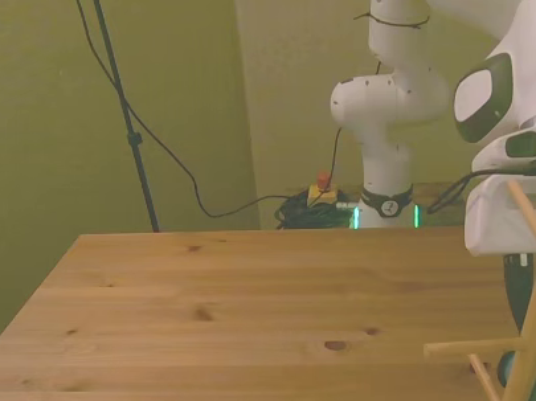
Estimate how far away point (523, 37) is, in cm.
49.5
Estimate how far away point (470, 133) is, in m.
0.568
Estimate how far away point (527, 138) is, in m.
0.460
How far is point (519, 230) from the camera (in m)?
0.469
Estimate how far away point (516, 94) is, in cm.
50.7
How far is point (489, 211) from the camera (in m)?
0.467
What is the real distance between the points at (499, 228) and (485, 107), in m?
0.142
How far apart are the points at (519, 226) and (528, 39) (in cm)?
17.9
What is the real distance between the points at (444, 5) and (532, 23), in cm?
22.1
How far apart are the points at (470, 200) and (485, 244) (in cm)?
4.6
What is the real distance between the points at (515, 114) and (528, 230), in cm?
12.8
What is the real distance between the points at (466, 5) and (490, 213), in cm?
34.3
